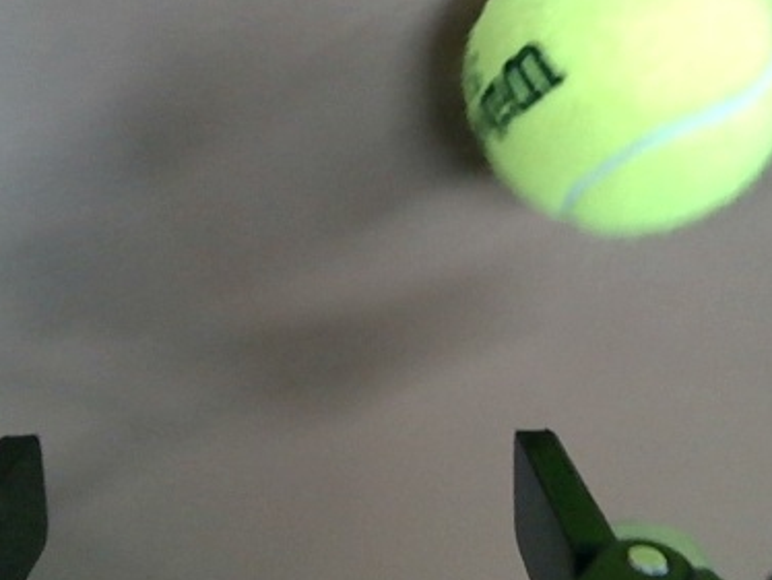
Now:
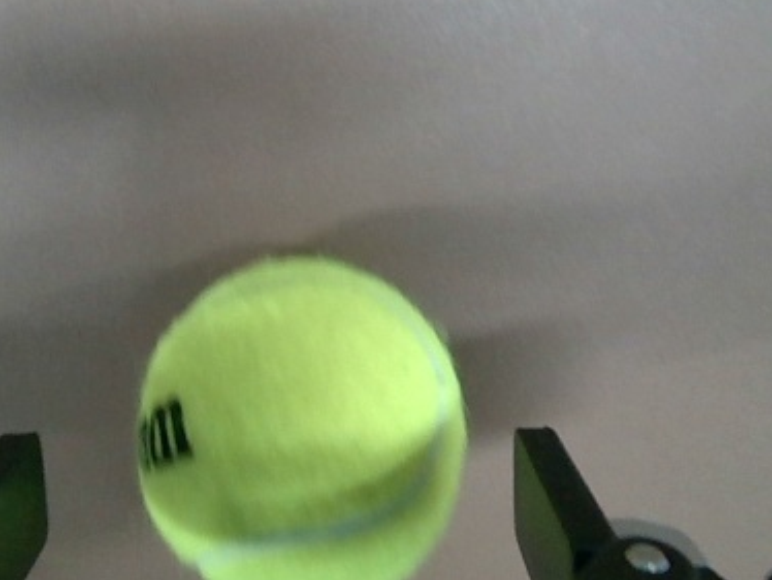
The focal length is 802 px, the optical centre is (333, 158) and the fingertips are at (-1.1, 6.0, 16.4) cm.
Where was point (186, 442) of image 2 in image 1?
[556, 72]
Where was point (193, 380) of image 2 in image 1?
[550, 20]
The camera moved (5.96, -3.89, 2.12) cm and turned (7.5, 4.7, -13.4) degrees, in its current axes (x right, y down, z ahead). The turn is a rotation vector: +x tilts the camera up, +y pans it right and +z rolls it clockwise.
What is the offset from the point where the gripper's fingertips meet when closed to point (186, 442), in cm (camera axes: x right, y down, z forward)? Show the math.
Same point in image 1: (556, 72)
Lens distortion: small
With the camera's turn undone = (556, 72) rotated by (-7.5, -4.7, 13.4) degrees = (488, 222)
Disparity in x = 488 - 186 = 302 px
Pixels from centre = 488 - 333 = 155 px
Depth = (focal length * move right - pixels from centre * move ahead) / disparity = (802 * 5.96 - 155 * 2.12) / 302 = (4779.92 - 328.6) / 302 = 4451.32 / 302 = 14.7 cm
Right of the camera = (x - centre x) * depth / focal length = (186 - 333) * 14.7 / 802 = -2.7 cm
Down from the camera = (y - centre y) * depth / focal length = (442 - 158) * 14.7 / 802 = 5.2 cm
Offset = (right, down, depth) - fingertips = (-2.7, 5.2, 14.7) - (-1.1, 6.0, 16.4) = (-1.6, -0.8, -1.7) cm
Is that point where the fingertips would close? yes
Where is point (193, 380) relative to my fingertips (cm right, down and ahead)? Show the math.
Same point in image 1: (550, 20)
Lens distortion: small
With the camera's turn undone = (550, 20) rotated by (-7.5, -4.7, 13.4) degrees = (493, 172)
Disparity in x = 493 - 193 = 300 px
Pixels from centre = 493 - 333 = 160 px
Depth = (focal length * move right - pixels from centre * move ahead) / disparity = (802 * 5.96 - 160 * 2.12) / 300 = (4779.92 - 339.2) / 300 = 4440.72 / 300 = 14.8 cm
Right of the camera = (x - centre x) * depth / focal length = (193 - 333) * 14.8 / 802 = -2.6 cm
Down from the camera = (y - centre y) * depth / focal length = (380 - 158) * 14.8 / 802 = 4.1 cm
Offset = (right, down, depth) - fingertips = (-2.6, 4.1, 14.8) - (-1.1, 6.0, 16.4) = (-1.5, -1.9, -1.6) cm
Is that point where the fingertips would close? no
